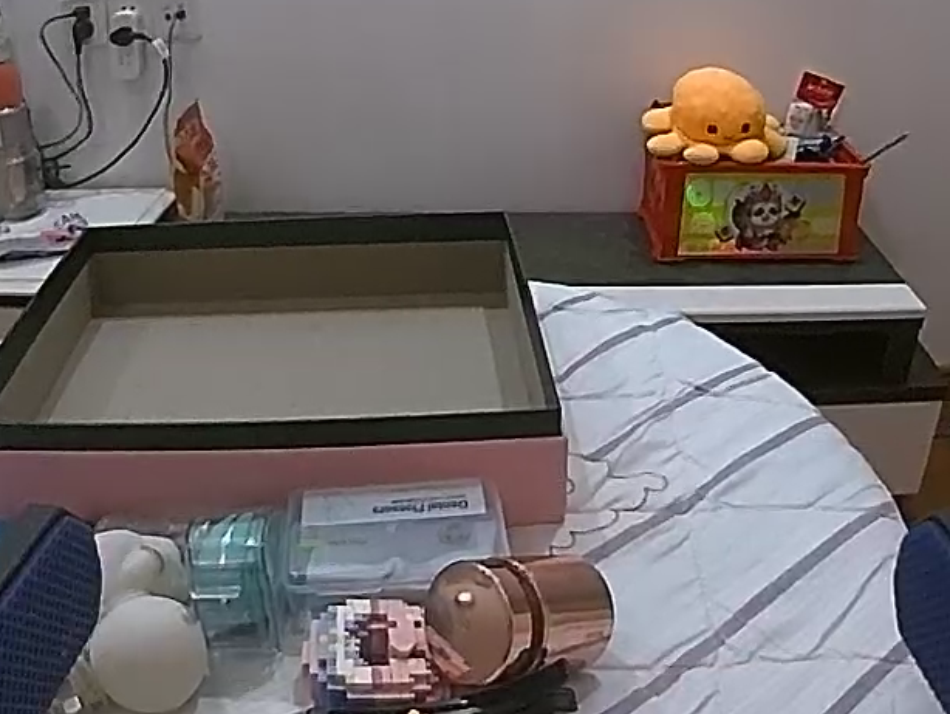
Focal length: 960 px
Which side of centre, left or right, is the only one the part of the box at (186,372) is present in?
Left

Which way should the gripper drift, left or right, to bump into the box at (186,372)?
Left

